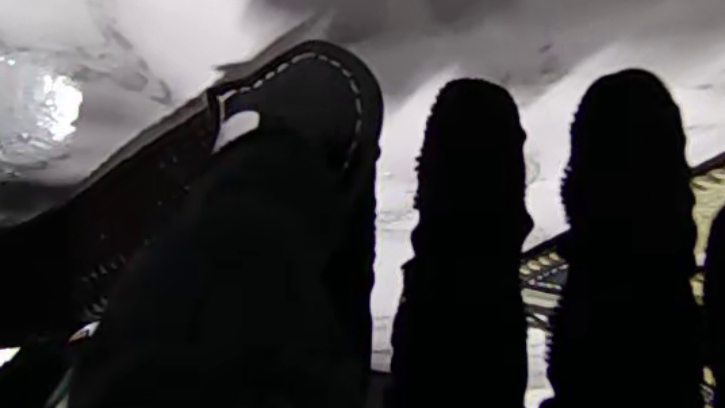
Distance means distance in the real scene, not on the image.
How long would a straight line from the spot at (433, 89) to the spot at (536, 145) be? -> Approx. 31 mm
How long would a straight line from the spot at (517, 69) to the spot at (676, 211) be? -> Approx. 44 mm
How long would a straight line from the spot at (578, 43) to the spot at (150, 156) be? -> Approx. 93 mm
